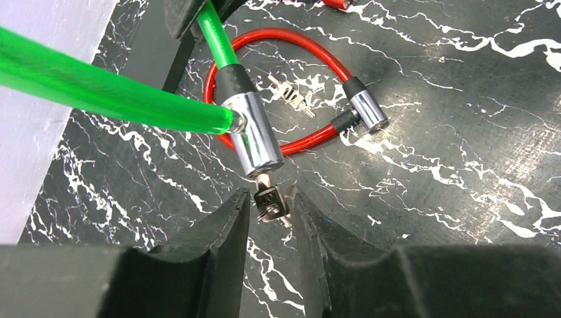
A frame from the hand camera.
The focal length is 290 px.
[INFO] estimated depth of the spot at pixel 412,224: 299 mm
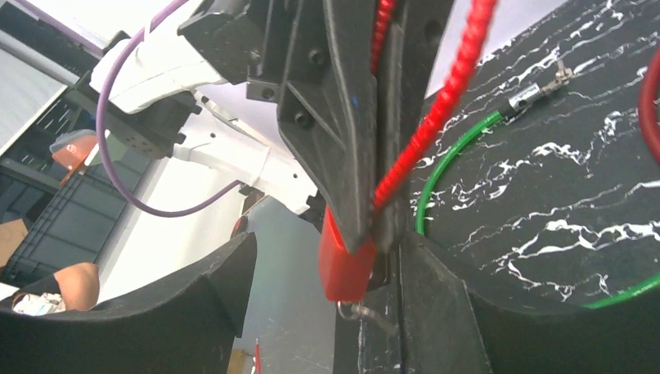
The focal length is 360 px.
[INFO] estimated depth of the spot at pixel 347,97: 118 mm
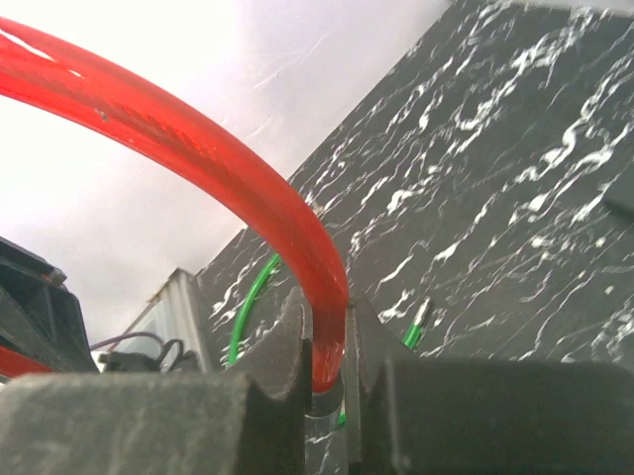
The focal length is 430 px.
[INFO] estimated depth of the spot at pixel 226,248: 818 mm
